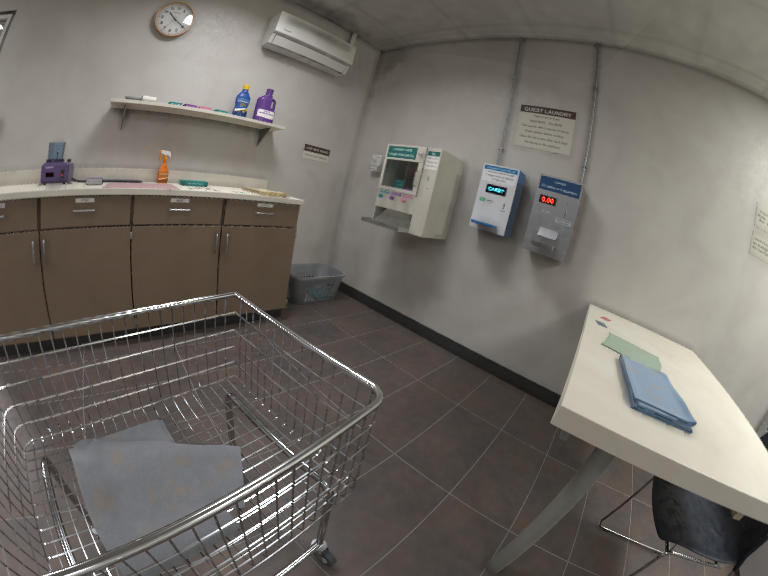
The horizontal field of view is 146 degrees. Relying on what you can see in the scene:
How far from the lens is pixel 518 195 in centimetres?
180.0

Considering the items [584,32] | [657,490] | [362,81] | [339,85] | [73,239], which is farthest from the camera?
[362,81]

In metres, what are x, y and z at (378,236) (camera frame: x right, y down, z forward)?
(-0.050, -0.466, 2.700)

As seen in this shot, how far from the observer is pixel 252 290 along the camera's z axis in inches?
74.22

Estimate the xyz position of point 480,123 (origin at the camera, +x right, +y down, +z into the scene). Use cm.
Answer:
(72.4, -123.5, 195.2)

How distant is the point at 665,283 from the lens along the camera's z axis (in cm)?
125.0

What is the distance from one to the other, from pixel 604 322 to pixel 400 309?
1690 mm

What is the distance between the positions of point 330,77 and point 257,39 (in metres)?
0.794

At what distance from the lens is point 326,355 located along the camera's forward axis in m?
0.547

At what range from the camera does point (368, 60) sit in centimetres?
243.3

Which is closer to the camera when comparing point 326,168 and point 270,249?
point 270,249

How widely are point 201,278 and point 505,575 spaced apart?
81.48 inches

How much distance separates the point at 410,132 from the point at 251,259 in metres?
1.684

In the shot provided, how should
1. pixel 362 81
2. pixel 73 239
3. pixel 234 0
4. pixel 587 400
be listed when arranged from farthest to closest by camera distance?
pixel 362 81 > pixel 234 0 > pixel 73 239 > pixel 587 400

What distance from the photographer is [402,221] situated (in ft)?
7.128

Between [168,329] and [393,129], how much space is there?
2417 millimetres

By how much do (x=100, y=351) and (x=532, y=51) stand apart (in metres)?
3.478

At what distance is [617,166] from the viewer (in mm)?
1375

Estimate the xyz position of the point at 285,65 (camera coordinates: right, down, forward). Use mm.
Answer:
(-808, -1824, 1910)

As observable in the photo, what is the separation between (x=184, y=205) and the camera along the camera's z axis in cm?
134.8

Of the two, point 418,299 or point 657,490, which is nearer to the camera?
point 657,490

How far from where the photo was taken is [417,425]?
1.420 m
